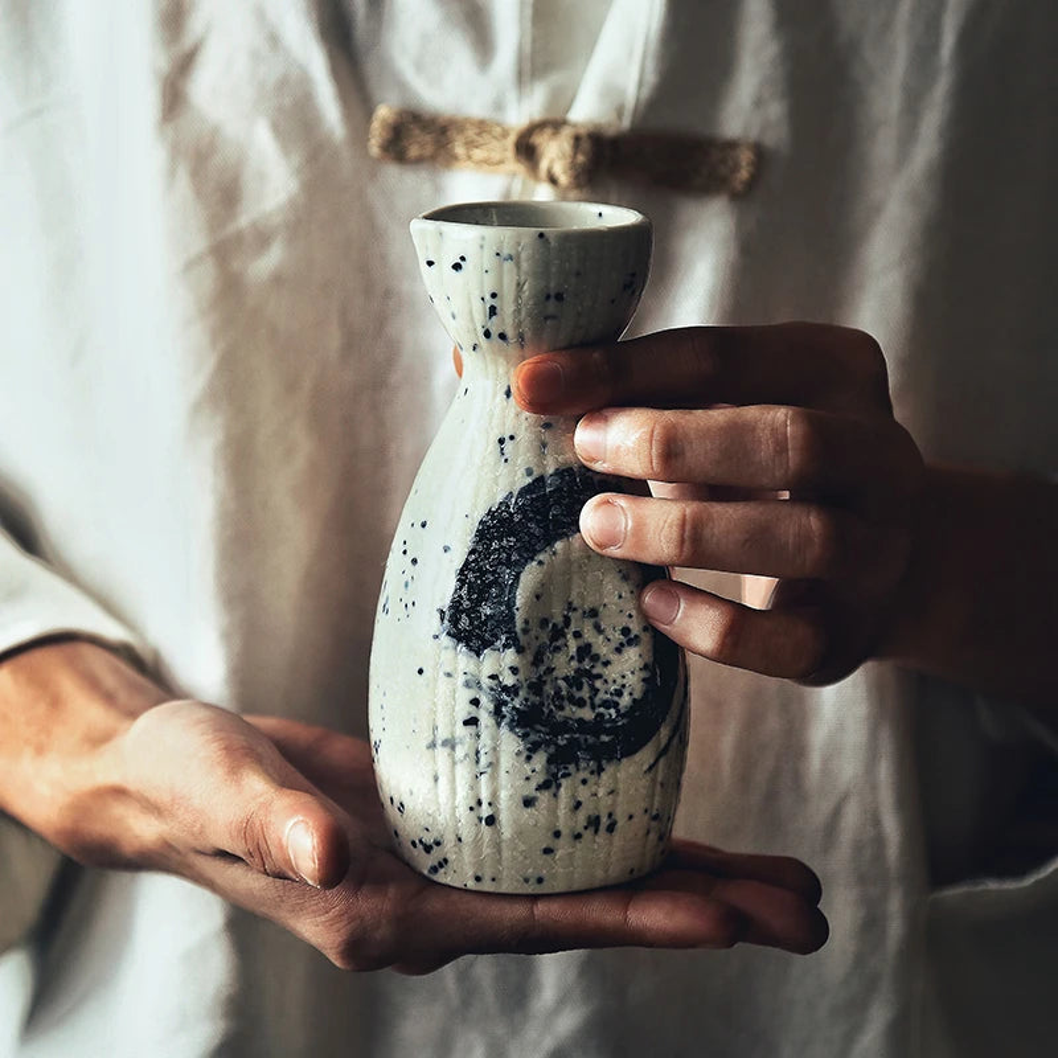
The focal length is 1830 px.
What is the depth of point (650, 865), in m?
0.422
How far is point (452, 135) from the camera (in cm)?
49.0
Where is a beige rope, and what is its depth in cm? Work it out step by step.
Pixel: (564, 151)
Opposite edges: (368, 132), (754, 169)
Apparent size = sqrt((754 - 368)^2 + (169 - 132)^2) = 388 px
True size: about 10.3 cm
Distance from the camera = focal length * true size / apparent size = 1830 * 10.3 / 388 = 48.6 cm
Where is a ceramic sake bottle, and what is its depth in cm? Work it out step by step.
Pixel: (524, 589)
Opposite edges: (519, 203), (524, 890)
Apparent size = sqrt((524 - 519)^2 + (890 - 203)^2) = 687 px
True size: about 14.9 cm
Distance from the camera = focal length * true size / apparent size = 1830 * 14.9 / 687 = 39.7 cm
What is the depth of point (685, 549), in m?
0.391
